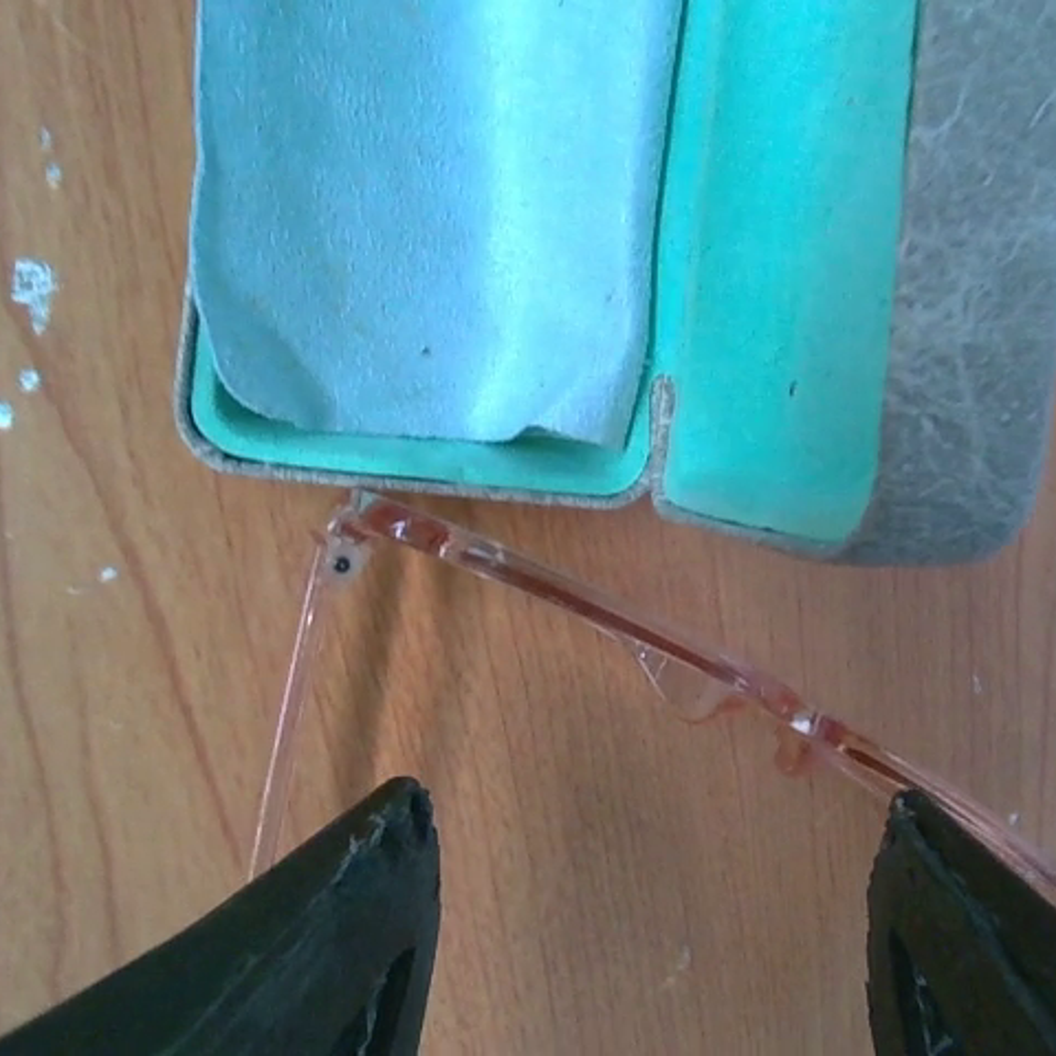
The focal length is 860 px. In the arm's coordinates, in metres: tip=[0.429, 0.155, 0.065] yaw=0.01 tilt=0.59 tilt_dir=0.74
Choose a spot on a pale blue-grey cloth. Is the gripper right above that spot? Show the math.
Pale blue-grey cloth: pixel (430, 201)
Going straight down, the gripper lands at: (518, 691)
Offset right in the picture ≈ -0.014 m
Offset up in the picture ≈ 0.075 m
Picture right, in the arm's axes = (cos(yaw), sin(yaw)) = (cos(0.01), sin(0.01)) = (1.000, 0.010)
Picture up, in the arm's axes = (-sin(yaw), cos(yaw)) = (-0.010, 1.000)
Move = offset right × picture right + offset up × picture up = -0.014 × (1.000, 0.010) + 0.075 × (-0.010, 1.000) = (-0.015, 0.075) m
Goal = tip + move = (0.429, 0.155) + (-0.015, 0.075) = (0.414, 0.230) m
Length of the move = √((-0.015)² + 0.075²) = 0.076 m
Lined up (within 0.02 m)? 0.076 ≥ 0.02, so no
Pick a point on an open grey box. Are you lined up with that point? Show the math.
Open grey box: pixel (980, 265)
Going straight down, the gripper lands at: (518, 691)
Offset right in the picture ≈ 0.014 m
Offset up in the picture ≈ 0.055 m
Picture right, in the arm's axes = (cos(yaw), sin(yaw)) = (cos(0.01), sin(0.01)) = (1.000, 0.010)
Picture up, in the arm's axes = (-sin(yaw), cos(yaw)) = (-0.010, 1.000)
Move = offset right × picture right + offset up × picture up = 0.014 × (1.000, 0.010) + 0.055 × (-0.010, 1.000) = (0.013, 0.055) m
Goal = tip + move = (0.429, 0.155) + (0.013, 0.055) = (0.442, 0.210) m
Length of the move = √(0.013² + 0.055²) = 0.057 m
Lined up (within 0.02 m)? 0.057 ≥ 0.02, so no
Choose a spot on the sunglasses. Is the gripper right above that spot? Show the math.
Sunglasses: pixel (674, 652)
Going straight down, the gripper lands at: (518, 691)
Offset right in the picture ≈ 0.029 m
Offset up in the picture ≈ 0.003 m
Picture right, in the arm's axes = (cos(yaw), sin(yaw)) = (cos(0.01), sin(0.01)) = (1.000, 0.010)
Picture up, in the arm's axes = (-sin(yaw), cos(yaw)) = (-0.010, 1.000)
Move = offset right × picture right + offset up × picture up = 0.029 × (1.000, 0.010) + 0.003 × (-0.010, 1.000) = (0.029, 0.003) m
Goal = tip + move = (0.429, 0.155) + (0.029, 0.003) = (0.458, 0.158) m
Length of the move = √(0.029² + 0.003²) = 0.029 m
Lined up (within 0.02 m)? 0.029 ≥ 0.02, so no
